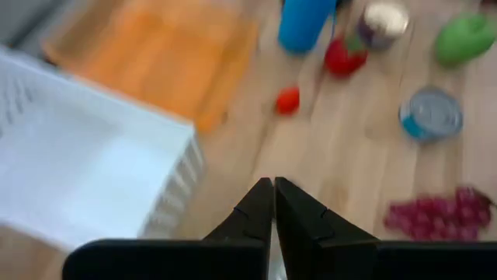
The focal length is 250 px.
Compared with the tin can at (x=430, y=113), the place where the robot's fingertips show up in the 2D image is lower.
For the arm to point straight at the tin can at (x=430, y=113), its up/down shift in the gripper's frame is 3.6 centimeters down.
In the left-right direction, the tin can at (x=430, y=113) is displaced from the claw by 27.1 centimeters right.
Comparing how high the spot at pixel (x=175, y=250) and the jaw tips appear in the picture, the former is lower.
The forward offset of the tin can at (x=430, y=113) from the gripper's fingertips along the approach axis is 28.7 centimeters.
